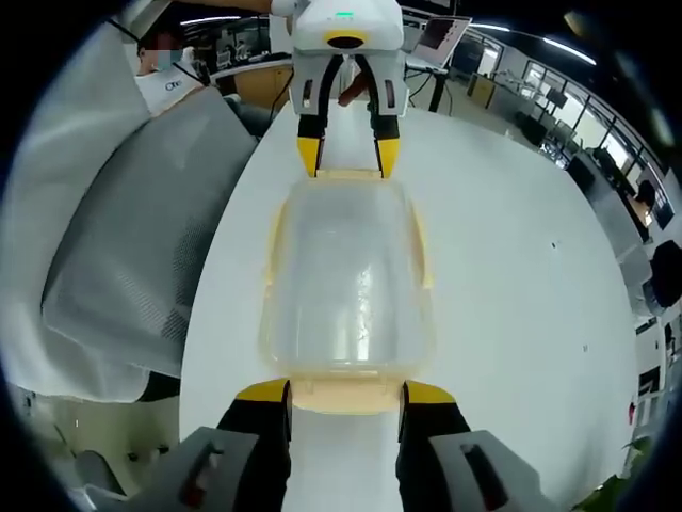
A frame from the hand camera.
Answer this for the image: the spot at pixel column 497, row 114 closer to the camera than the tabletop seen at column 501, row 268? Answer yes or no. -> no
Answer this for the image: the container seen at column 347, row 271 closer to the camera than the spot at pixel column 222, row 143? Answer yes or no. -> yes
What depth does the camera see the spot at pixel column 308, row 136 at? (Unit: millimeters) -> 179
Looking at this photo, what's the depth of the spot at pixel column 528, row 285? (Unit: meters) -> 0.255
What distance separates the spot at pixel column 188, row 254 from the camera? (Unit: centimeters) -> 25.2
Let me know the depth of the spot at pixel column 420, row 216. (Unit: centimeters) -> 29.7
